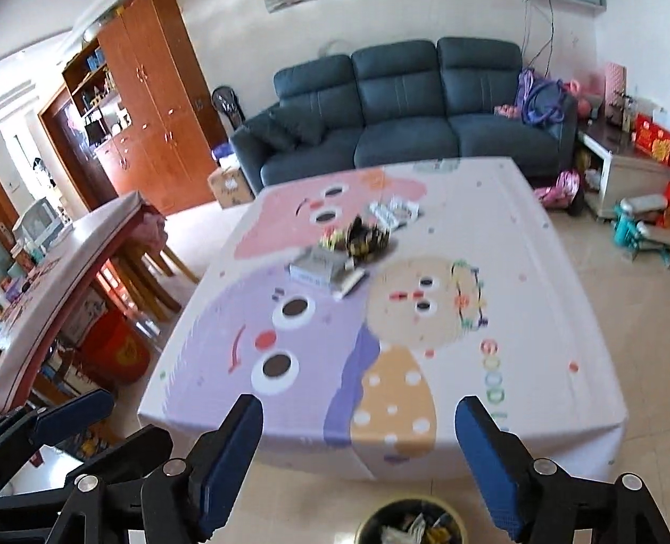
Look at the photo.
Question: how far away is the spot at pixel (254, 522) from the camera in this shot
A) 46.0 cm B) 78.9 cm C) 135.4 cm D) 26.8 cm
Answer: B

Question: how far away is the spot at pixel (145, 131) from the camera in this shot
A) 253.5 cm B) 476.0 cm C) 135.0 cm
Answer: A

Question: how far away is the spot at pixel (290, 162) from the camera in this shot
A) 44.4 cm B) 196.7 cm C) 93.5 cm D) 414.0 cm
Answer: B

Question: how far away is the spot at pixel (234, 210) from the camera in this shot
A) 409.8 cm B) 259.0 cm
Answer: B

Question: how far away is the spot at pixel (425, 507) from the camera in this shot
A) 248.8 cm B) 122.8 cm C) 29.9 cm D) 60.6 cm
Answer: D

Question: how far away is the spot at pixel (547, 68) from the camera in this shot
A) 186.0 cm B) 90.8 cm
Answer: A

